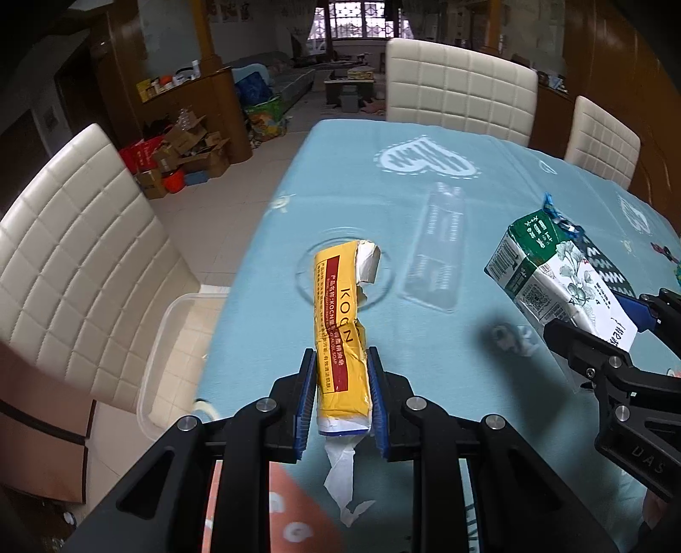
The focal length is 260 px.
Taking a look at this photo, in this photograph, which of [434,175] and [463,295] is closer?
[463,295]

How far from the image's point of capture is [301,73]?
120.98 inches

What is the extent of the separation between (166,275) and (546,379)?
66.7 centimetres

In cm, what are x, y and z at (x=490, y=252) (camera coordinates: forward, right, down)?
(24.6, 16.0, -3.9)

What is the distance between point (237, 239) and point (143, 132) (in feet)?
4.934

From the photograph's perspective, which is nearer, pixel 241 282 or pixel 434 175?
pixel 241 282

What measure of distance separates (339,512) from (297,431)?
12.0 cm

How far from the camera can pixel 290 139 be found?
2163mm

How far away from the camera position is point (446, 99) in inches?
18.48

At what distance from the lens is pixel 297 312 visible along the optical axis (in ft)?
0.716

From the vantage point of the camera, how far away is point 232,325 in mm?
215

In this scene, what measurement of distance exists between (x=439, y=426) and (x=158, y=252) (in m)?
0.586

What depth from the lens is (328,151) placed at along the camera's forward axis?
1.261 ft

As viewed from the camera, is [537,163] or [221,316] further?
[537,163]

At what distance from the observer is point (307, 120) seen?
2.470 meters

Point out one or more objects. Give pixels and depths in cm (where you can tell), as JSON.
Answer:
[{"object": "yellow KOCN wrapper", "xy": [341, 323], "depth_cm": 10.3}, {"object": "clear plastic bin", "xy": [170, 353]}, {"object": "cream chair", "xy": [77, 264]}, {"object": "clear plastic tray", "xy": [439, 243]}]

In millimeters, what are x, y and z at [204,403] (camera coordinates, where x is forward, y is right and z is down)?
(175, -110, 92)

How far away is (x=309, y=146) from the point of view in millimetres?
404
